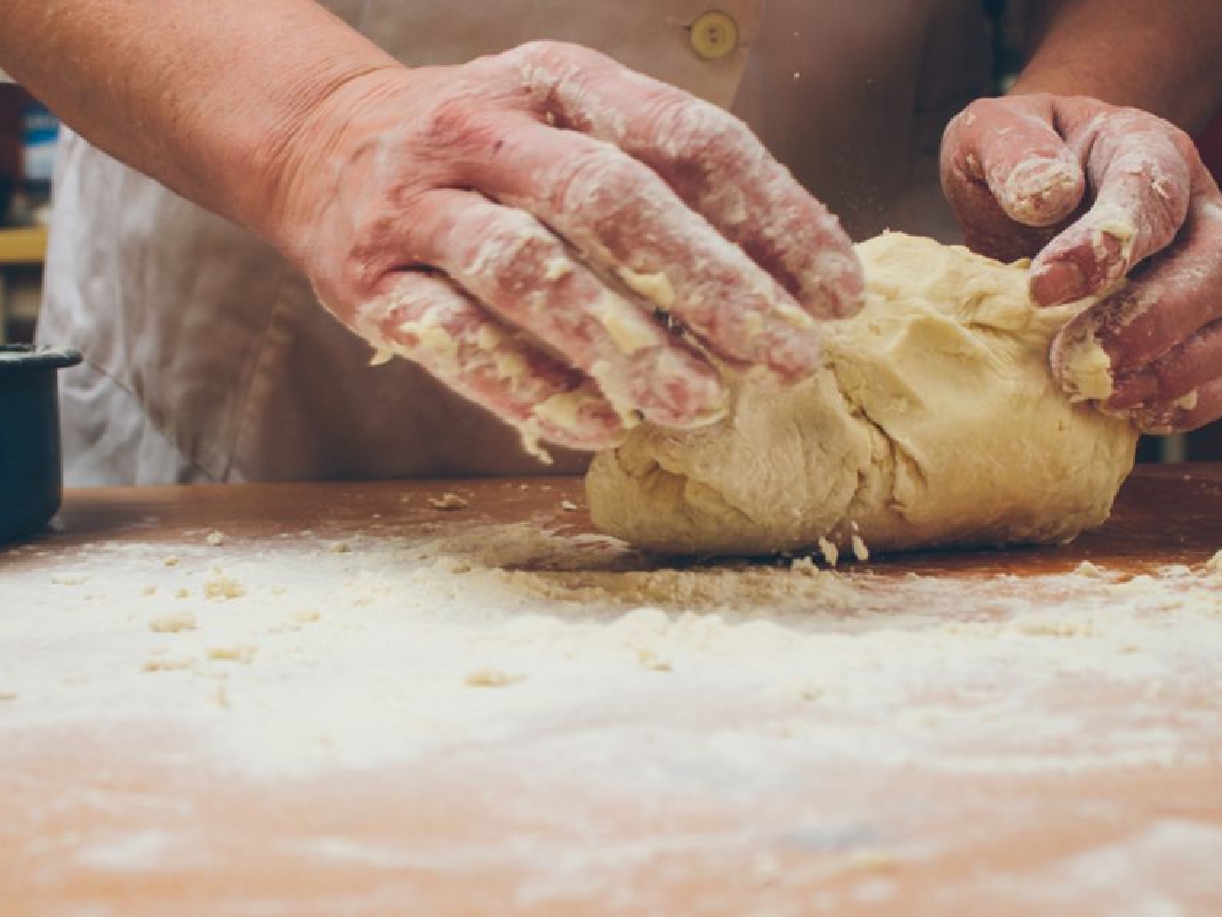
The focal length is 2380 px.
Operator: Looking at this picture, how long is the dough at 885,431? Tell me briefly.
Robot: Best guess, 16.5 centimeters.
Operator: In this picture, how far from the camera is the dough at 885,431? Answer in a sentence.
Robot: Its depth is about 73.1 centimeters.
